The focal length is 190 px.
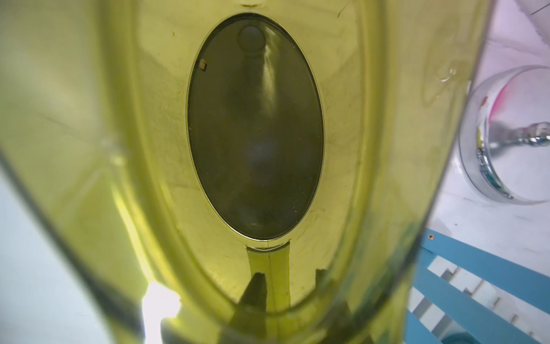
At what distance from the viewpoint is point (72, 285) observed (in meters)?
0.187

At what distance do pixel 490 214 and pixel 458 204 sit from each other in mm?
46

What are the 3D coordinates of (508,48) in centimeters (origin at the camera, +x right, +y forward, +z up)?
(27.1, 22.8, 13.8)

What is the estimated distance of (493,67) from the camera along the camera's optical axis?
22.9 centimetres

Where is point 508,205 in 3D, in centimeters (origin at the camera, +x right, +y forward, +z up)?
(28.0, 23.5, -3.9)

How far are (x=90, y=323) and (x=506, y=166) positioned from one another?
472 millimetres

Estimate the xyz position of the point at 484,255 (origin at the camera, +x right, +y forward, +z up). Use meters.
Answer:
(0.189, 0.178, -0.073)

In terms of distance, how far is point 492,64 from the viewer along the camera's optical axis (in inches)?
8.99

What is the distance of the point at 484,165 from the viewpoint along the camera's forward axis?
216 millimetres

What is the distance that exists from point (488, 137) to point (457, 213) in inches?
3.42

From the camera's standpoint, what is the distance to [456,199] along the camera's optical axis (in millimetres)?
228

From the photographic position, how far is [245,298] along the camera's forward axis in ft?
0.335

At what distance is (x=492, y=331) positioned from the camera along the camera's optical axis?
0.139 meters

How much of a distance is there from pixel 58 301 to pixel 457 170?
442 millimetres

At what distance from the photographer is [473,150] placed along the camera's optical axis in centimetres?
22.1

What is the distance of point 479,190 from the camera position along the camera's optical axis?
9.01 inches

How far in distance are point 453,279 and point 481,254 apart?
0.050 m
